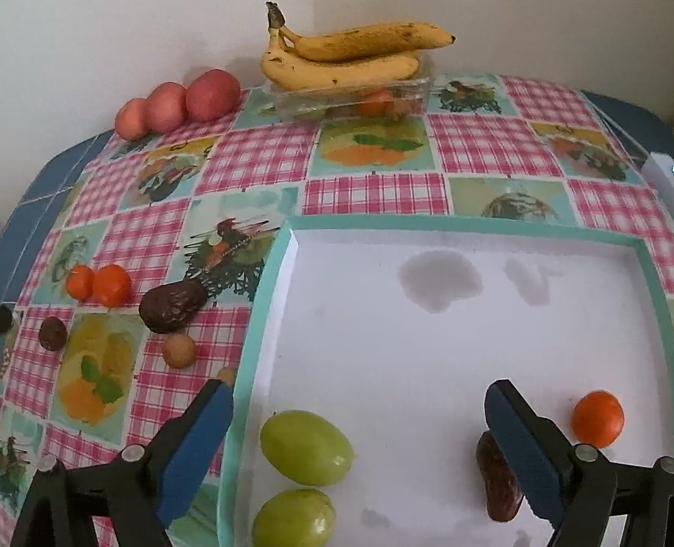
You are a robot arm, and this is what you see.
How far do you reckon the dark brown oblong fruit @ (495, 484) is from the tangerine @ (597, 419)? (in centimeters) Reply in plain English.
~7.0 centimetres
How far apart, point to point, are the point at (315, 328) and the white tray @ (469, 228)? (in centimeters) Reply in plain English.
The distance is about 12.9 centimetres.
Tell me: the white tray @ (469, 228) or the tangerine @ (597, 419), which is nearer the camera? Reply in plain English.
The tangerine is nearer the lens.
Which one is deeper in the image, the dark brown oblong fruit @ (495, 484) or the small tan round fruit @ (179, 351)? Reply in plain English.
The small tan round fruit.
is the point at (238, 338) further away than 15 centimetres from cam
Write 1 for yes and 0 for no.
1
Range to the point at (315, 328)? (in centimeters) Reply in plain English.
Roughly 22.3 centimetres from the viewpoint.
Tell me which of the point at (163, 112) and the point at (278, 439) is more distant from the lens. Reply in plain English.
That would be the point at (163, 112).
